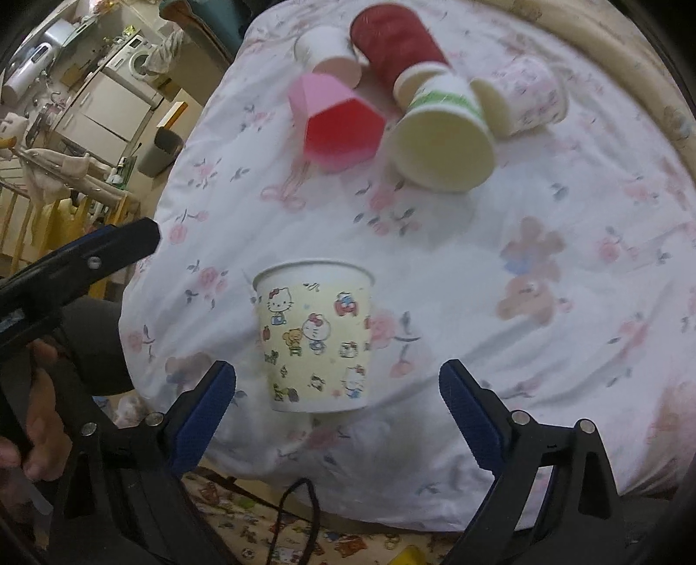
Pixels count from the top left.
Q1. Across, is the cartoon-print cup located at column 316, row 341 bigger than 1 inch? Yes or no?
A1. yes

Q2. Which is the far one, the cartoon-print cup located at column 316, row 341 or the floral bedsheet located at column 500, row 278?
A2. floral bedsheet

